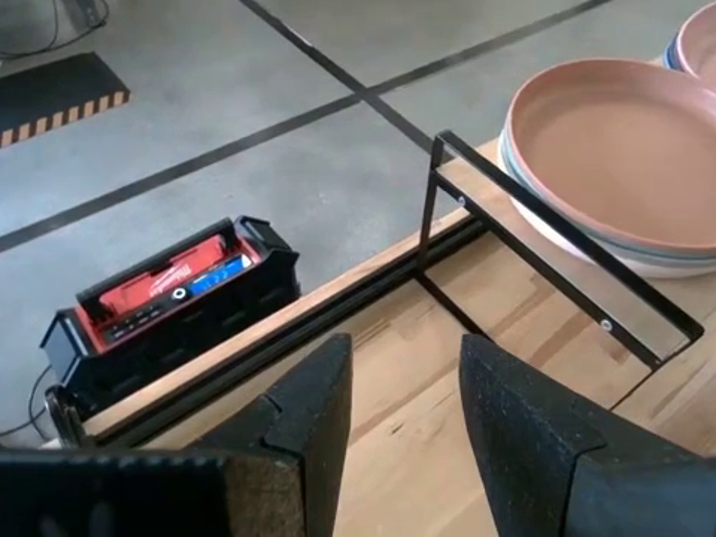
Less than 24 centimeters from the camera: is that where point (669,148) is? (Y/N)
N
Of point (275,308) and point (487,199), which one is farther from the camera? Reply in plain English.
Of point (487,199) and point (275,308), the one sitting further away is point (275,308).
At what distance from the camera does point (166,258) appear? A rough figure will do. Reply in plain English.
Relative to the camera, point (166,258) sits at a depth of 106 centimeters.
